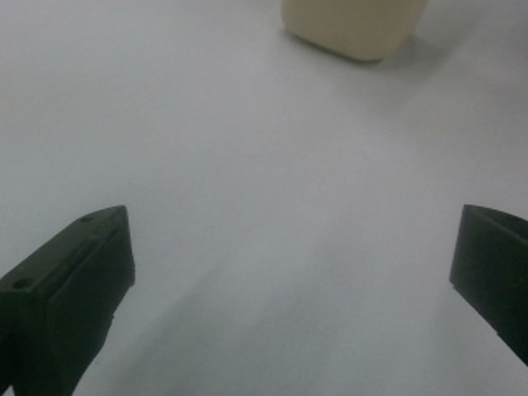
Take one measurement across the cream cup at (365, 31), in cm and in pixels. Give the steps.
Real span ≈ 8.0 cm
Edges: (286, 31), (413, 31)
Apparent span = 413 - 286 = 127 px
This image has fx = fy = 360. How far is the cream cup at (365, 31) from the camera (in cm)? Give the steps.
Distance from the camera = focal length × real span / apparent span = 360 × 8.0 / 127 = 22.7 cm
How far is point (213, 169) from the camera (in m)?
0.166
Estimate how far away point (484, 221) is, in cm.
8.2
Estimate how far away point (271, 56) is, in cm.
22.7
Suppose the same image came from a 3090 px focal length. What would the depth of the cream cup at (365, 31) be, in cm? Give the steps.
Distance from the camera = focal length × real span / apparent span = 3090 × 8.0 / 127 = 194.6 cm
